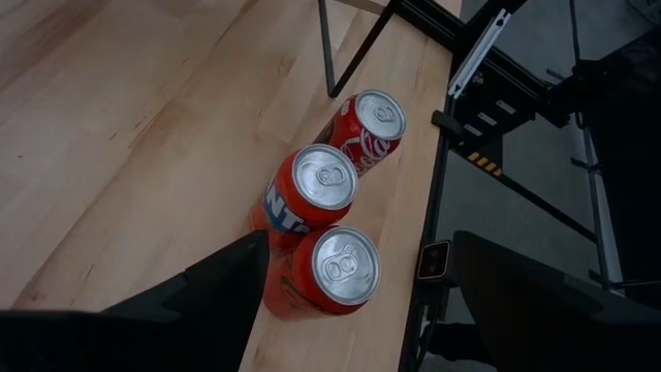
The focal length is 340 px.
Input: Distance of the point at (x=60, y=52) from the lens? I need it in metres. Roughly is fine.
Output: 0.3m
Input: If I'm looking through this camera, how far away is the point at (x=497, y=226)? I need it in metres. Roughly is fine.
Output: 1.8m
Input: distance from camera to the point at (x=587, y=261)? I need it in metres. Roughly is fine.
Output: 2.0m
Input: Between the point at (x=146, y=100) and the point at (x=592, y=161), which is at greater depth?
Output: the point at (x=592, y=161)
